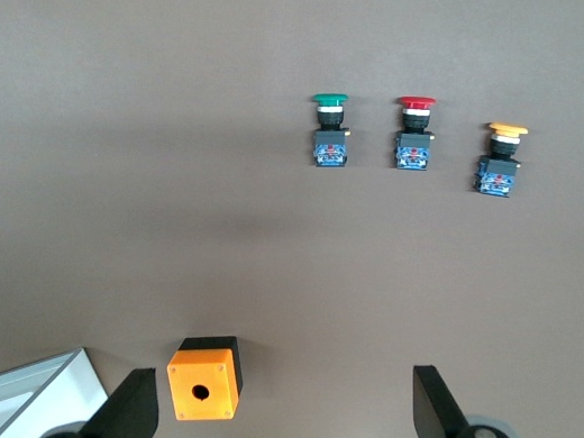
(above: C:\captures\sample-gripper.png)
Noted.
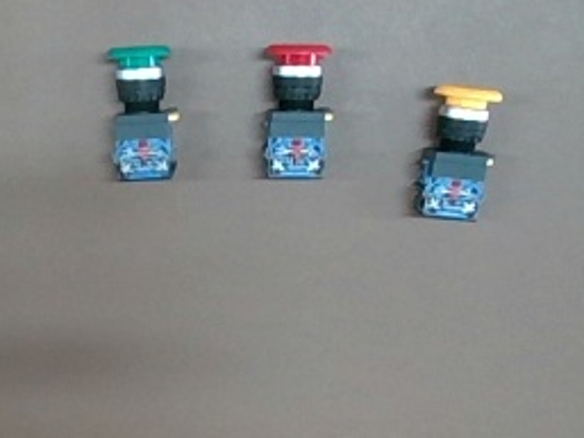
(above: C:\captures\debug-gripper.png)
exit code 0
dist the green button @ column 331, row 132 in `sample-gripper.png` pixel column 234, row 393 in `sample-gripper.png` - 33.8 cm
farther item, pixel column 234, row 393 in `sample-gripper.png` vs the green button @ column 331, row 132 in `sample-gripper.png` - Pixel column 234, row 393 in `sample-gripper.png`
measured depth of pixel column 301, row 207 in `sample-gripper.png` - 52.1 cm
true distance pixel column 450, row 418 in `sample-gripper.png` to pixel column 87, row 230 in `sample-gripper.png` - 53.4 cm
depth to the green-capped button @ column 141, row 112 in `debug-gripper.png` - 53.0 cm
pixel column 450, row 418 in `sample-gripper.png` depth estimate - 11.3 cm
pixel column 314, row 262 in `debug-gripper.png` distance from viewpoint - 57.2 cm
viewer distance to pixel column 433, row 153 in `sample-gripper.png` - 48.8 cm
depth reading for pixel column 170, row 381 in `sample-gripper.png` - 52.8 cm
